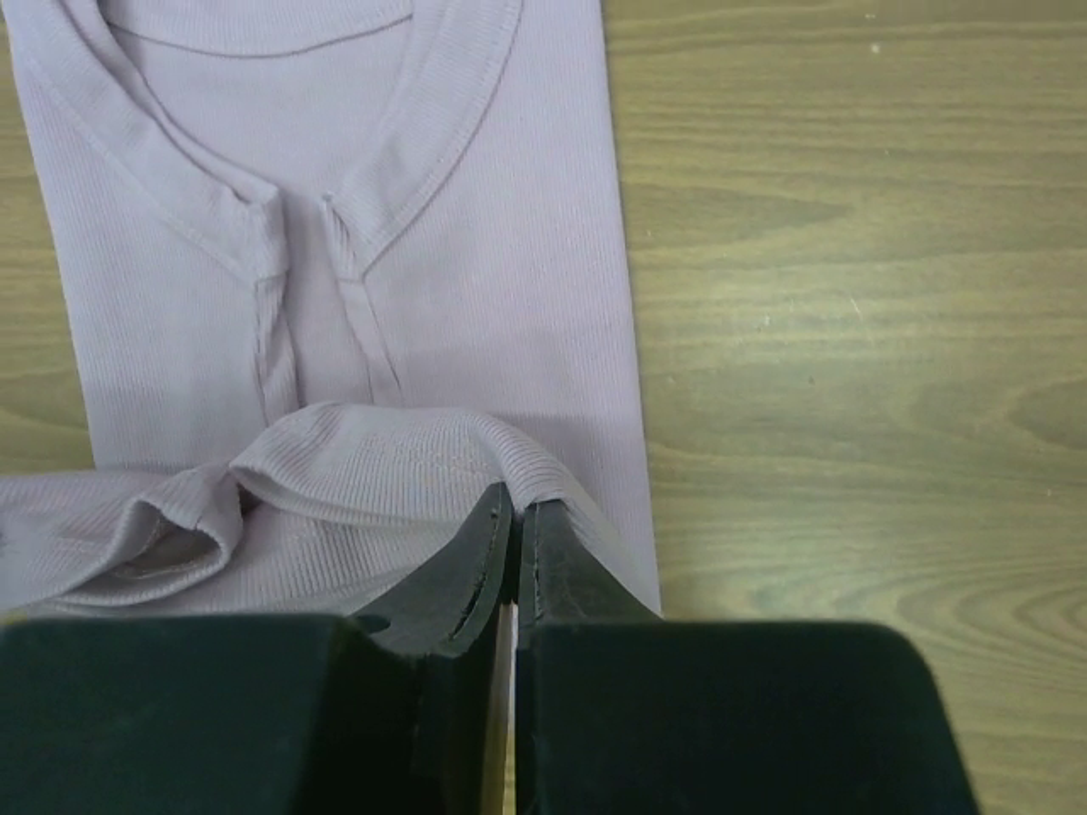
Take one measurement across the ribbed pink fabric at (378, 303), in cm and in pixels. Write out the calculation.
True size ≈ 20.6 cm
Opposite edges: (68, 303), (629, 303)
Apparent size = 629 - 68 = 561 px
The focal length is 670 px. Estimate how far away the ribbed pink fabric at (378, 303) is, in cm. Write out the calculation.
Distance from the camera = focal length · true size / apparent size = 670 · 20.6 / 561 = 24.6 cm
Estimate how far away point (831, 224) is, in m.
0.226
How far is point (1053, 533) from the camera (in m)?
0.227
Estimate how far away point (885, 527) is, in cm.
23.1
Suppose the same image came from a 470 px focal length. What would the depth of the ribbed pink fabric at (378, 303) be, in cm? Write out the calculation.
Distance from the camera = focal length · true size / apparent size = 470 · 20.6 / 561 = 17.3 cm
